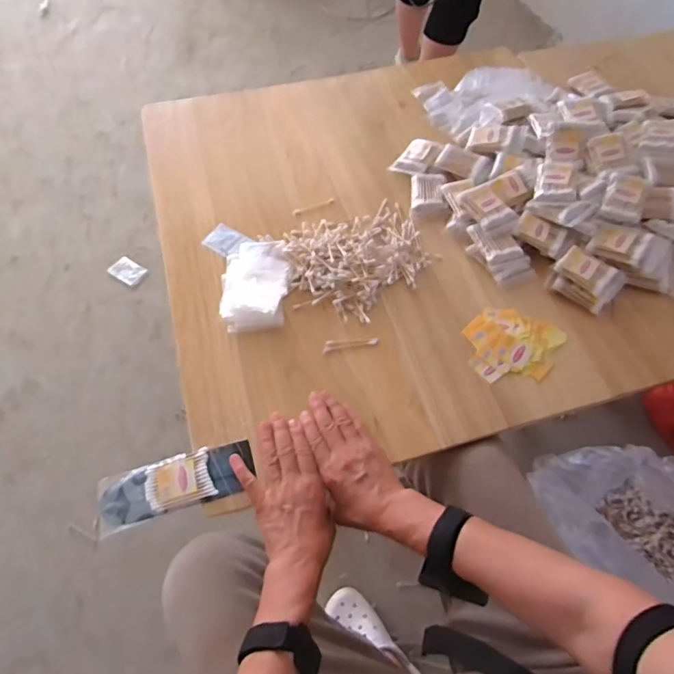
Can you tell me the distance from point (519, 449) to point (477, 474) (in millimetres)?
499

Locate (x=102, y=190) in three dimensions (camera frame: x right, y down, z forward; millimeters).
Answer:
(-721, -450, 1482)

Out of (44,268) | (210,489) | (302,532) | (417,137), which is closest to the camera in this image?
(302,532)

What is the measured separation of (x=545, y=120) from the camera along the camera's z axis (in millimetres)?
805

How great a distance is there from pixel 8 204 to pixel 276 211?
1.127 m

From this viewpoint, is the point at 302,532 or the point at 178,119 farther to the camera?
the point at 178,119

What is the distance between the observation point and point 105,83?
175.1 cm

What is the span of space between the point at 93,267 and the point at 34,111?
2.587 ft

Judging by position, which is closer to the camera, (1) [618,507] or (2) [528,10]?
(1) [618,507]

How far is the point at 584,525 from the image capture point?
3.093ft

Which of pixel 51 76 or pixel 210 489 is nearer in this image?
pixel 210 489

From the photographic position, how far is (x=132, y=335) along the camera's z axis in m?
1.241

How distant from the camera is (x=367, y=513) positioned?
51.8cm

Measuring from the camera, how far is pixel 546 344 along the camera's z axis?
665 millimetres

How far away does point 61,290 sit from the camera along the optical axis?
1.295 metres

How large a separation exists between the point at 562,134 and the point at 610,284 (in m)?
0.264

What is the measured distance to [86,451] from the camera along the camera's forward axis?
1.085 m

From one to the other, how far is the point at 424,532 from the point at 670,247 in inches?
21.99

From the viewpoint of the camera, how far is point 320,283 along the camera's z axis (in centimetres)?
68.9

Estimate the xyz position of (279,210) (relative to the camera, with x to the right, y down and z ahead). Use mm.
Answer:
(-94, -207, 789)

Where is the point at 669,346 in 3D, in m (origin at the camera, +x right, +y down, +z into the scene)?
(0.458, 0.014, 0.665)

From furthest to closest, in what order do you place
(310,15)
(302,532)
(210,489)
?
(310,15) → (210,489) → (302,532)

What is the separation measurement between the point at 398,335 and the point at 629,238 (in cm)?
36.9
